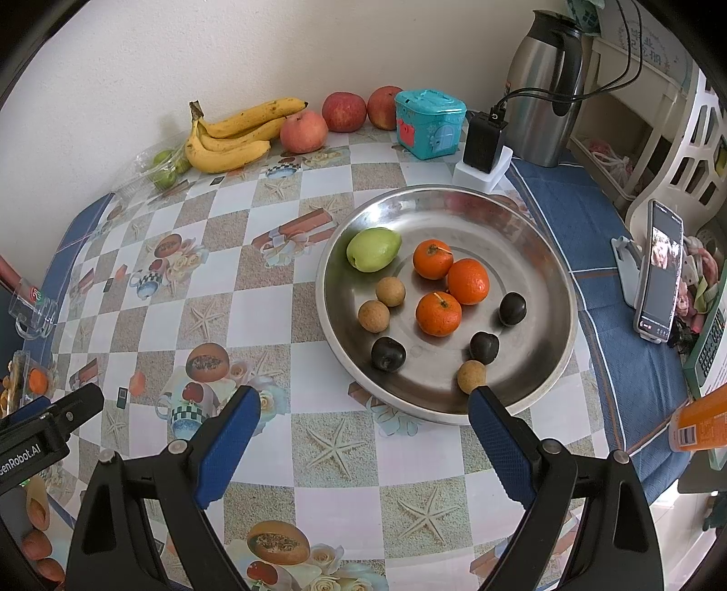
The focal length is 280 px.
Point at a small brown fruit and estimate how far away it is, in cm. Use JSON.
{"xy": [372, 313], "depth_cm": 22.5}
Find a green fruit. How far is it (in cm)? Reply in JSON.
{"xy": [372, 249], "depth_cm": 24.0}
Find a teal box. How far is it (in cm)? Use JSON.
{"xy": [430, 117], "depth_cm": 27.9}
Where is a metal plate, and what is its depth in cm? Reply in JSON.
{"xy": [480, 228], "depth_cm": 27.5}
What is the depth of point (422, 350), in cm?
22.9
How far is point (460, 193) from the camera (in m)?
0.27
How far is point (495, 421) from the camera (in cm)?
8.4
